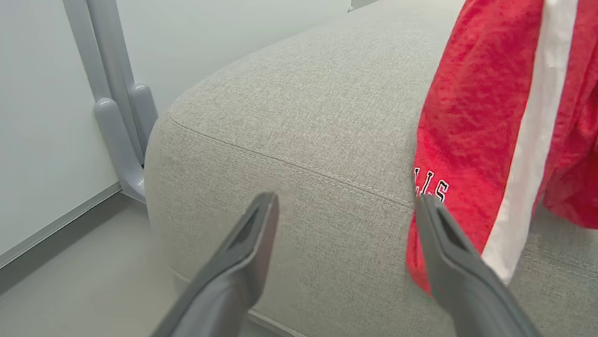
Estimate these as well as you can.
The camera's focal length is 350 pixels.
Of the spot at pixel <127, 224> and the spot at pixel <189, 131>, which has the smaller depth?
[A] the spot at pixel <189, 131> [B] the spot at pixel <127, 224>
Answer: [A]
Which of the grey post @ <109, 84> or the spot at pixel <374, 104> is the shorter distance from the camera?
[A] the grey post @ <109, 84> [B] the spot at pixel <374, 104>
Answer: [B]
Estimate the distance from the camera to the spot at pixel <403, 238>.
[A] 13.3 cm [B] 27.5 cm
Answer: [B]
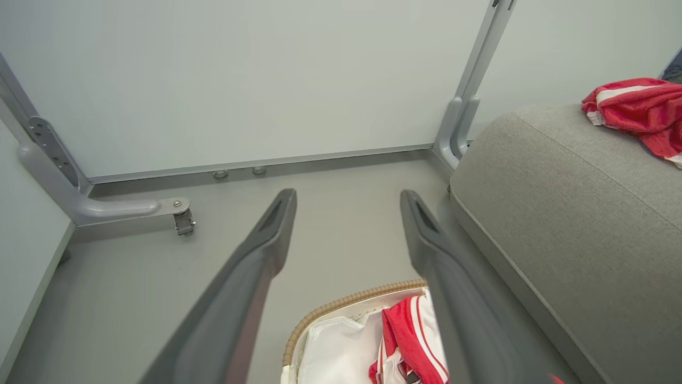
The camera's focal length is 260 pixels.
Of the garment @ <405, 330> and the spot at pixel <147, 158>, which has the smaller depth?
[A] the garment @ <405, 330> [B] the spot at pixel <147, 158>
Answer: [A]
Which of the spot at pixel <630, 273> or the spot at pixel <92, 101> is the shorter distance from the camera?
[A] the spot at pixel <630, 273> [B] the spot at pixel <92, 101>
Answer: [A]
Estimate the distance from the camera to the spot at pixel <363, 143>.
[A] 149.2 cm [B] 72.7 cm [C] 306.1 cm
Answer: [B]
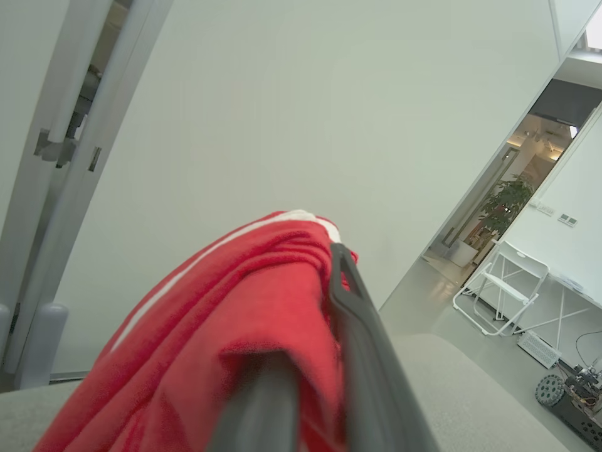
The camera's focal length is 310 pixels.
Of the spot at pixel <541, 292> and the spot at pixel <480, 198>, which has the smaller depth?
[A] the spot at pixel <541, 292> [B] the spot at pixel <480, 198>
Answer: [A]
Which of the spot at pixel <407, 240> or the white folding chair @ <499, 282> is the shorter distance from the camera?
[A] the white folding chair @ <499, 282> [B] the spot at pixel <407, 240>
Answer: [B]
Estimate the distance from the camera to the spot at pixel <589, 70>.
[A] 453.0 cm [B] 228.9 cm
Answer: [B]
